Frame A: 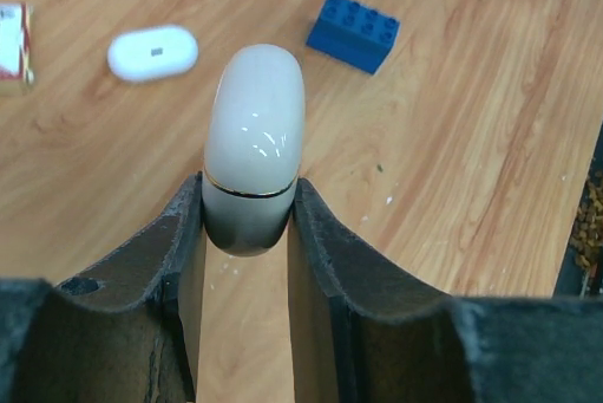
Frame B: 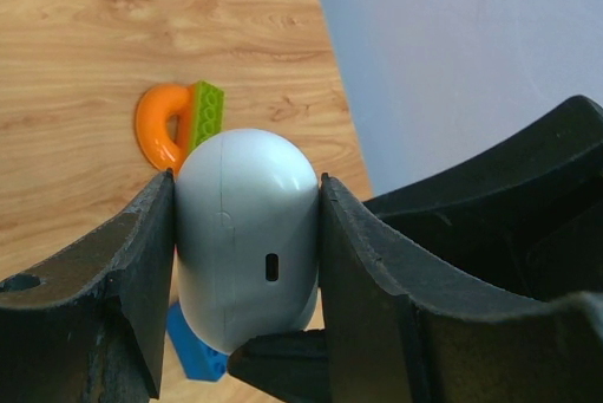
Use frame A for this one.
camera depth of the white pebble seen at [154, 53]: 37.4 cm
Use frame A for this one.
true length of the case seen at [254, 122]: 5.4 cm
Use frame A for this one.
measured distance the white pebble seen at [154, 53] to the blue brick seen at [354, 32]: 15.7 cm
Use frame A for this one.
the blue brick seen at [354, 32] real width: 6.4 cm
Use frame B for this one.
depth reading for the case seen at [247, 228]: 12.6 cm
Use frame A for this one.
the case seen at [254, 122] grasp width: 2.2 cm
